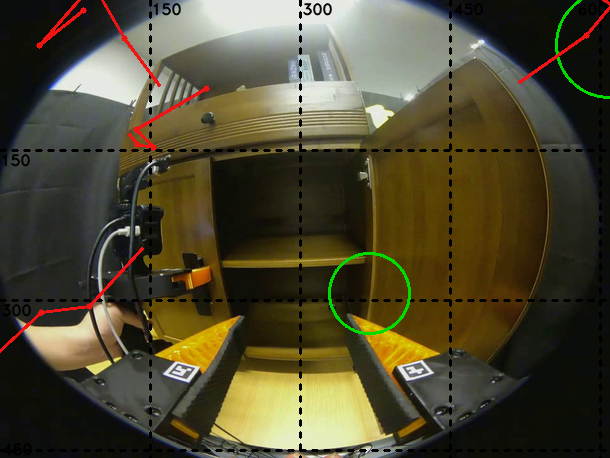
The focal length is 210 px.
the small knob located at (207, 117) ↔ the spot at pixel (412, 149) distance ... 33.6cm.
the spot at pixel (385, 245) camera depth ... 25.2cm.
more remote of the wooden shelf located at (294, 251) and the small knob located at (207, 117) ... The wooden shelf.
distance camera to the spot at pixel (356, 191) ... 40.7cm.
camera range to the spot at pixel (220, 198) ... 36.9cm.
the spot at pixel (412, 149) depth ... 15.6cm.
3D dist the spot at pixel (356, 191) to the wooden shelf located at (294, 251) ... 19.1cm.
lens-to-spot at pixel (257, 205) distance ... 68.9cm.
